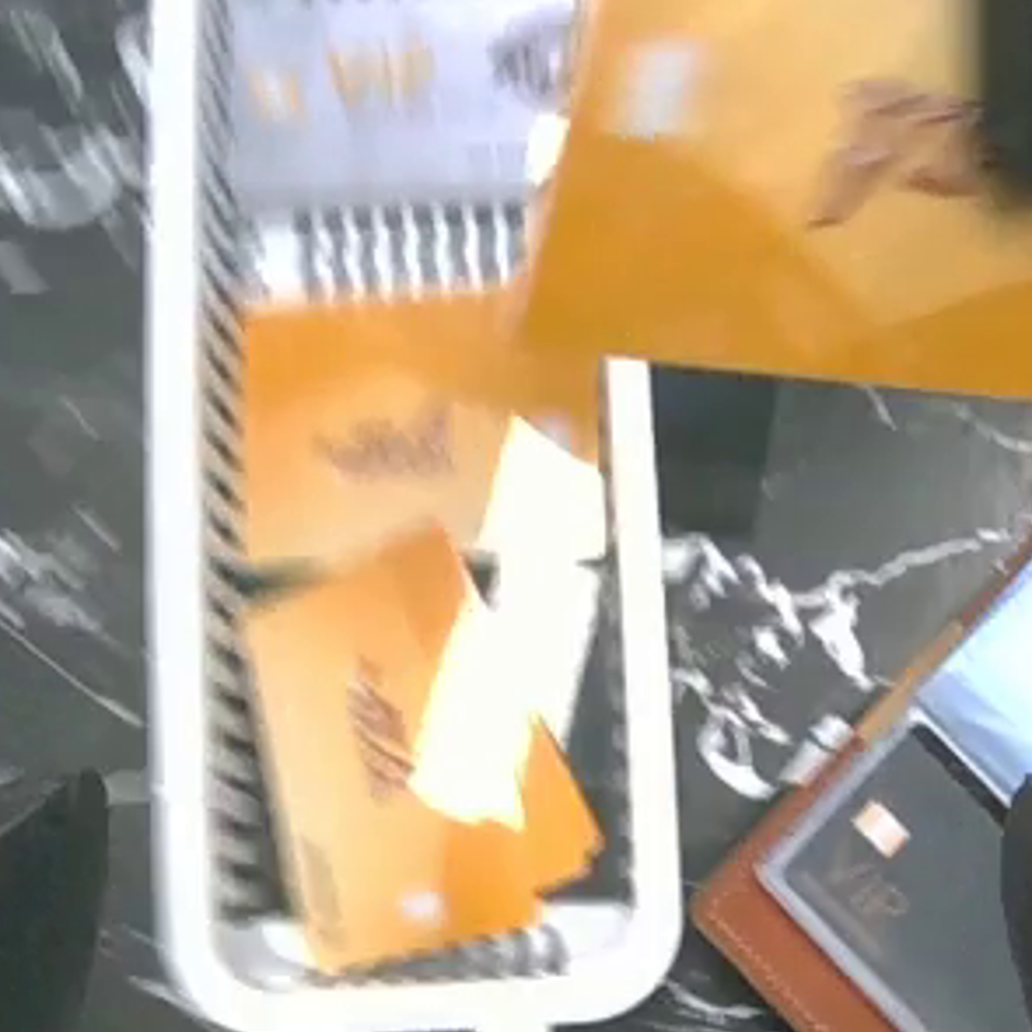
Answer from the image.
(1) Does the orange-gold card seen at (439, 823) come in narrower than 4 cm? Write 1 for yes and 0 for no.
Solution: 0
(2) How should the orange-gold card seen at (439, 823) be displaced, using the camera's left/right, up/down and forward/back directions, so that it sits where the dark grey card seen at (879, 872) is? [cm] A rough figure will do. Positive means left and down and forward.
Solution: -9, 1, 0
